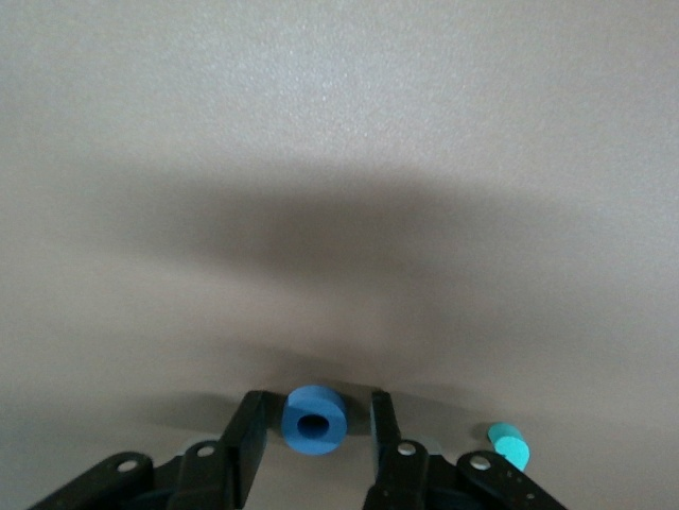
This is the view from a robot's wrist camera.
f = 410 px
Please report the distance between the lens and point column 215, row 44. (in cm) 12.3 cm.
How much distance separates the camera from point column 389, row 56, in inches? 4.9 in.
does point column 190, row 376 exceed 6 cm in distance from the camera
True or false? True.
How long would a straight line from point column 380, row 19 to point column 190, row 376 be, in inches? 5.4 in.
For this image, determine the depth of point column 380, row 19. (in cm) 12.2 cm.
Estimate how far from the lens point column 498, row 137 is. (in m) 0.132 m.
